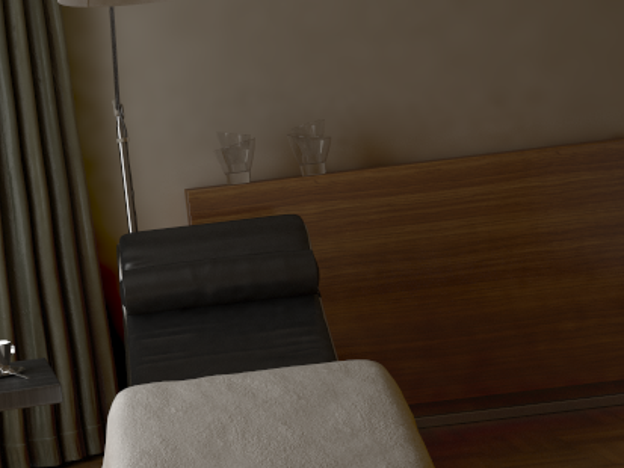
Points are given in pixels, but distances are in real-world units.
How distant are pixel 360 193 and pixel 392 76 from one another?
2.14 feet

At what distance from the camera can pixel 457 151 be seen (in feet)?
16.8

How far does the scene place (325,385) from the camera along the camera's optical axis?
2877mm

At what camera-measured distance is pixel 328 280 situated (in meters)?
4.65

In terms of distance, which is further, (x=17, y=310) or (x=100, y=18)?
(x=100, y=18)

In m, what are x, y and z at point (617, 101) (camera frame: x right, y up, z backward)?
(1.14, 0.50, -5.19)

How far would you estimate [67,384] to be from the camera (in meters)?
4.61

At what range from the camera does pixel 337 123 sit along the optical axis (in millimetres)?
5068

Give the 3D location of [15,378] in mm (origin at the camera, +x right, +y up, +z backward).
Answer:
(-719, -353, -3226)

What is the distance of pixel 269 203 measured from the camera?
4609mm

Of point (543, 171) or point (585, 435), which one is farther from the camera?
point (543, 171)

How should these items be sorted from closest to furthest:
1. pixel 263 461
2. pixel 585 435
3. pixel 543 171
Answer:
pixel 263 461 < pixel 585 435 < pixel 543 171

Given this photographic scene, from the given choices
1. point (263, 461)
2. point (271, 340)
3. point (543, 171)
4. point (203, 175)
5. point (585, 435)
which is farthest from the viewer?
point (203, 175)

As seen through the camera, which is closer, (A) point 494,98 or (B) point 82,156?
(B) point 82,156

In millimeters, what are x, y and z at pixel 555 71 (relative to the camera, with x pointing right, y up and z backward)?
(908, 617, -5157)

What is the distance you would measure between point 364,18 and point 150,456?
2.76 m

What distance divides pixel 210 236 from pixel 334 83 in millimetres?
1242

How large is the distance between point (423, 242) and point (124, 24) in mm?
1377

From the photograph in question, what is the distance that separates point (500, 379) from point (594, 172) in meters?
0.78

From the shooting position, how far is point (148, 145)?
4.99 meters

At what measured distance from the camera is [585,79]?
5173 mm

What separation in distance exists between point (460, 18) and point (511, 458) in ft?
5.72

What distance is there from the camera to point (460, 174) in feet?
15.4
